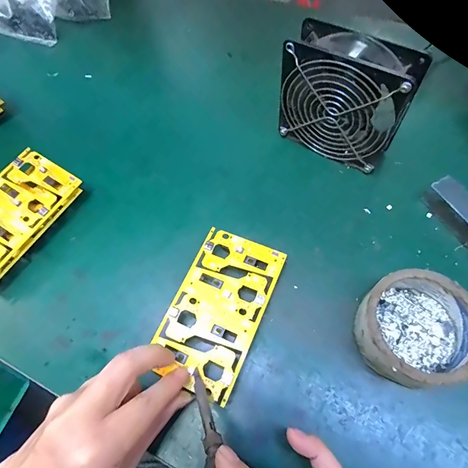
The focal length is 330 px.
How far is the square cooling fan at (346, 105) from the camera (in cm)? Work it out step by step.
Opposite edges: (282, 48), (412, 101)
Actual span ≈ 14.1 cm
Apparent span = √((412 - 282)² + (101 - 48)²) = 140 px
Depth = focal length · actual span / apparent span = 330 · 14.1 / 140 = 33.2 cm
